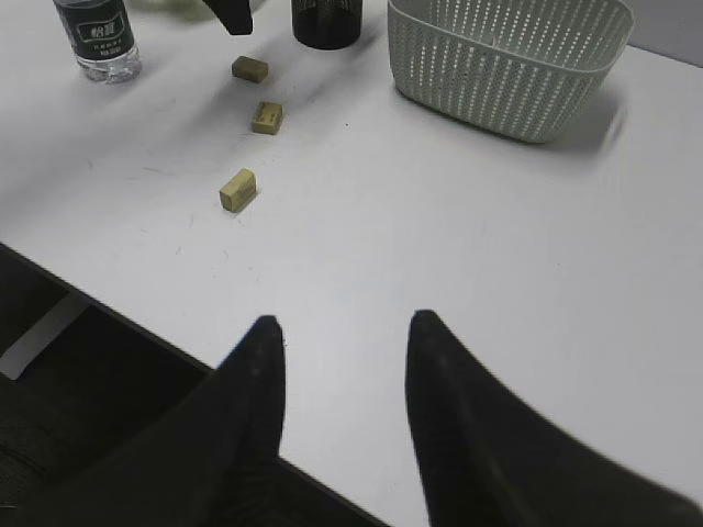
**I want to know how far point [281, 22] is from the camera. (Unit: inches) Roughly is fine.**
Its depth is about 24 in.

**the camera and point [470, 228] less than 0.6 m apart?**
yes

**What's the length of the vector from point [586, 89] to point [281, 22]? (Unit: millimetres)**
They're about 350 mm apart.

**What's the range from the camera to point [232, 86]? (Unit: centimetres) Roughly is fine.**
Maybe 55 cm.

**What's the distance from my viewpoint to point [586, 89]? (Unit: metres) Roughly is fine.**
I'd say 0.45 m.

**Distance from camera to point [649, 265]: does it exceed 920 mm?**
no

